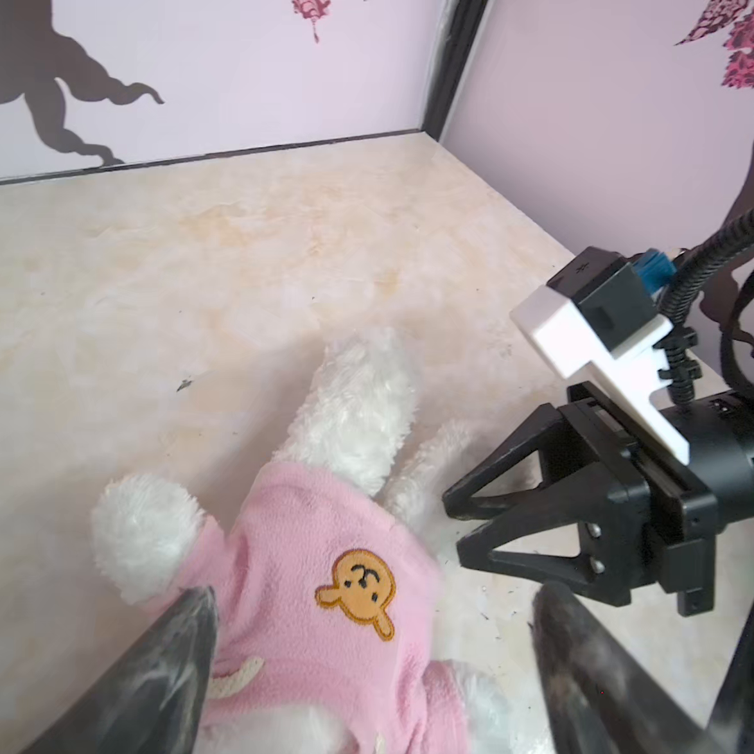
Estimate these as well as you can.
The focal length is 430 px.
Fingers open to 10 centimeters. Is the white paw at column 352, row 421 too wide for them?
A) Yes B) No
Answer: B
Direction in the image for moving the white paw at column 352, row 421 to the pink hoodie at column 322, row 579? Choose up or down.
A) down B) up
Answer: A
